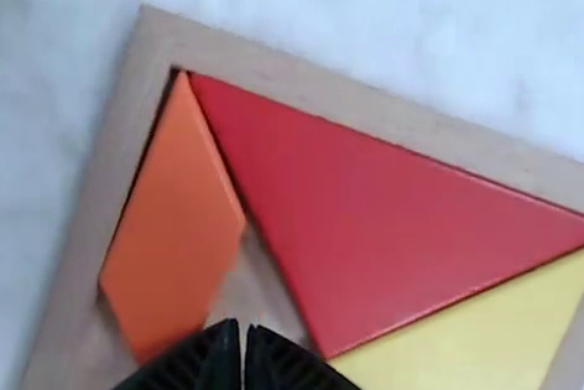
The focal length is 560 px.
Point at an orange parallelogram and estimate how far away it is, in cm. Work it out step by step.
Location: (176, 221)
Edges: (126, 204), (238, 246)
Size in the image = √((238 - 126)² + (246 - 204)²) = 120 px
True size ≈ 2.6 cm
Depth = focal length × true size / size in the image = 560 × 2.6 / 120 = 12.1 cm
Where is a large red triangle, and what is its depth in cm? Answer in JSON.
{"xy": [369, 229], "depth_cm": 11.9}
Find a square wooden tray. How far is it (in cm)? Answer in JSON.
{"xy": [90, 270], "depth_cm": 12.3}
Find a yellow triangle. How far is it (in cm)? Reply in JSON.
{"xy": [467, 377], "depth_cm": 12.4}
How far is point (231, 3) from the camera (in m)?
0.119
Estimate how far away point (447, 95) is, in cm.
12.3
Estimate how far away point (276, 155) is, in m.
0.116
